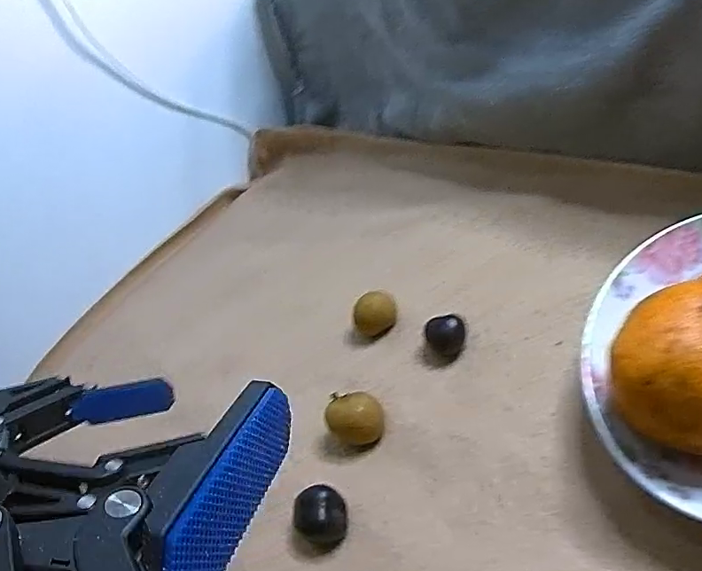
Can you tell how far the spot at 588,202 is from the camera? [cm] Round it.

32 centimeters

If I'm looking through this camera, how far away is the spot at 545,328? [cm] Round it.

27 centimeters

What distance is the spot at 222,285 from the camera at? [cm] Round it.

43 centimeters

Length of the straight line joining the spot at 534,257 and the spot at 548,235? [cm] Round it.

2 centimeters

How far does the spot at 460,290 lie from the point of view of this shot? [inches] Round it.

13 inches

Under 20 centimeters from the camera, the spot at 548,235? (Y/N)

N

